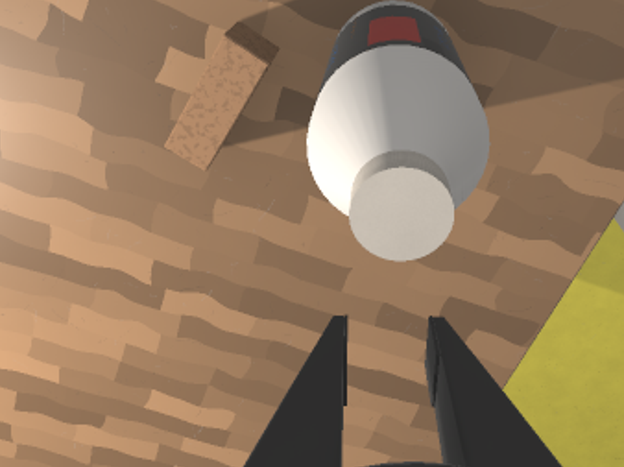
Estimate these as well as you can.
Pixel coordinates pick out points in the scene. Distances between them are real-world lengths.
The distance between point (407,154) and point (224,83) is 15.2 cm.
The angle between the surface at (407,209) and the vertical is 90°.
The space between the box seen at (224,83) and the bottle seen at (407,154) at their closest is 2.7 cm.
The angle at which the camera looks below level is 61°.
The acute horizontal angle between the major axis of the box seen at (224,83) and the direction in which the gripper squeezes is 57°.
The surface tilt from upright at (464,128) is 30°.
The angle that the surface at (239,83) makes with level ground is 0°.
